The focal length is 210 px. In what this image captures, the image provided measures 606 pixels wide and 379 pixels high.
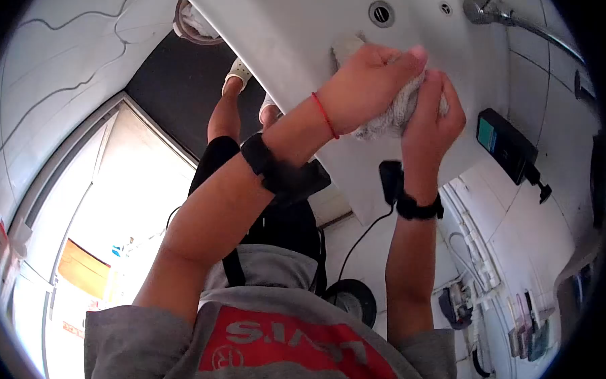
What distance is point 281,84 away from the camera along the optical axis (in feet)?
0.797

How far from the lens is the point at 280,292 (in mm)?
301

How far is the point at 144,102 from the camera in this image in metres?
0.883

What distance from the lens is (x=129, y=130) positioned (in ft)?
2.952

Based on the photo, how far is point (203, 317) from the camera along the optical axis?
18.3cm

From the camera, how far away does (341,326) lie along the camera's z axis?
0.220m

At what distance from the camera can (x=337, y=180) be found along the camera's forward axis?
0.395 meters

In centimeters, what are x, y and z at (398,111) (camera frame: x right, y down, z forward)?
(9.2, -7.3, 17.2)

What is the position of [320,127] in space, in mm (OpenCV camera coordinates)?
(16, -56, 181)

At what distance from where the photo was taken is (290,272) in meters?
0.399

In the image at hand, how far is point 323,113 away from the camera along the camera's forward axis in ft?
0.560
